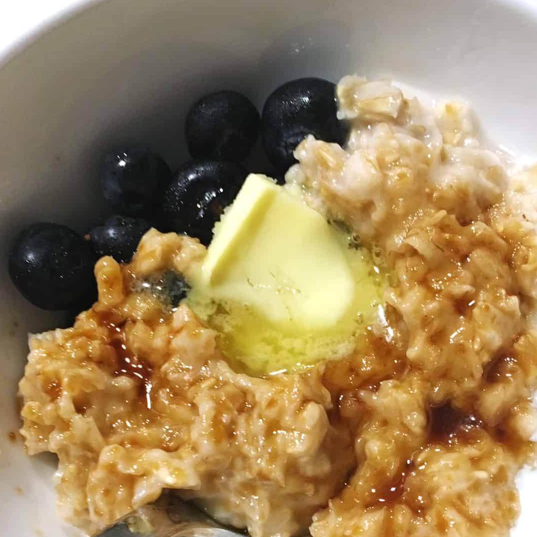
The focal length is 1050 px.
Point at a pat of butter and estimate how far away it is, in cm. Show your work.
Position in the image: (278, 259)
Endpoints: (224, 215), (346, 312)
Size in pixels = sqrt((346 - 224)^2 + (312 - 215)^2) = 156 px
Real size ≈ 2.7 cm
Depth = focal length * real size / size in pixels = 1050 * 2.7 / 156 = 18.2 cm
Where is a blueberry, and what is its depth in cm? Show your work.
Position in the image: (299, 118)
Endpoints: (266, 151), (334, 85)
Size in pixels = sqrt((334 - 266)^2 + (151 - 85)^2) = 95 px
Real size ≈ 1.7 cm
Depth = focal length * real size / size in pixels = 1050 * 1.7 / 95 = 18.8 cm
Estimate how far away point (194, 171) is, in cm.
18.4
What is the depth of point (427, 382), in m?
0.18
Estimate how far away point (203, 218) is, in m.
0.18
